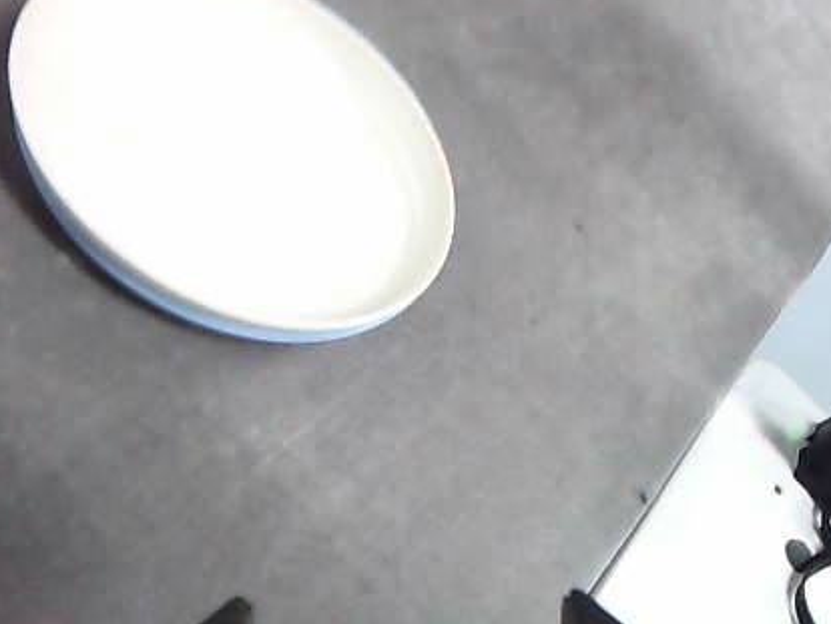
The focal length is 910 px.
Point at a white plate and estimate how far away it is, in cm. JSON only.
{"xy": [231, 139], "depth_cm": 43.1}
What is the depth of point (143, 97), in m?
0.42
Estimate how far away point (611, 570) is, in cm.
43.6
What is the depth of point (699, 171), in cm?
60.6
